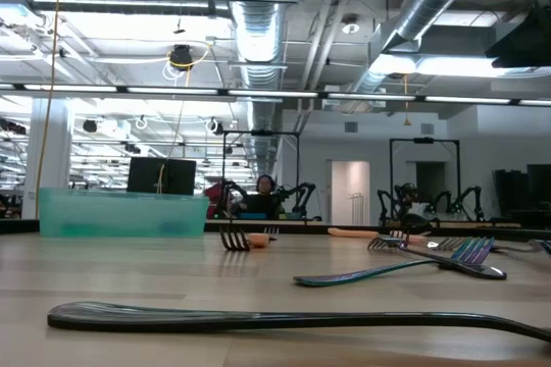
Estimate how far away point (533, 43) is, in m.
0.429
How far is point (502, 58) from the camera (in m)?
0.508
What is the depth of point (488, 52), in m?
0.476
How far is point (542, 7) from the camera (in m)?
0.412
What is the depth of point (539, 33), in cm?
42.9
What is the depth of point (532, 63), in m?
0.488
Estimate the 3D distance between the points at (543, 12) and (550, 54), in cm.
9.4
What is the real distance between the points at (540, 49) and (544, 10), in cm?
9.2
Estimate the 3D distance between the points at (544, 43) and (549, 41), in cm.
0.7
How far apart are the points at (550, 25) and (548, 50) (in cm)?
9.1
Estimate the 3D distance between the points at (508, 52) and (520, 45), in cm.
1.7
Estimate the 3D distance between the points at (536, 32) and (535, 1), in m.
0.038
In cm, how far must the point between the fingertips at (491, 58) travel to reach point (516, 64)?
3.9
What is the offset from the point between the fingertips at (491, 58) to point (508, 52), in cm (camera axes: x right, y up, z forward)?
-0.4, -0.7, -4.2
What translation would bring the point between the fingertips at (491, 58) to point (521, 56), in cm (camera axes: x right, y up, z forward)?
4.3, 0.2, -0.3
